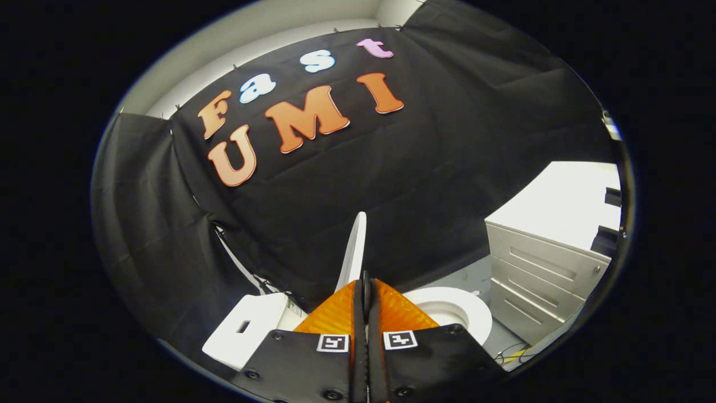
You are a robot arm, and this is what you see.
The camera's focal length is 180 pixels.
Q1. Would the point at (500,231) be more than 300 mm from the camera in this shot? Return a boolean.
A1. True

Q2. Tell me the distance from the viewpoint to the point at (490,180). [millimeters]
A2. 1024 mm

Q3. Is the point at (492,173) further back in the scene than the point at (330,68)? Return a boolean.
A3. True

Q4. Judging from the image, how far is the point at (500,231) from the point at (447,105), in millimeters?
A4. 961 mm

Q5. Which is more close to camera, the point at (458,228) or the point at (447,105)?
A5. The point at (447,105)

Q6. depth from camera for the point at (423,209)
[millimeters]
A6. 1047 mm

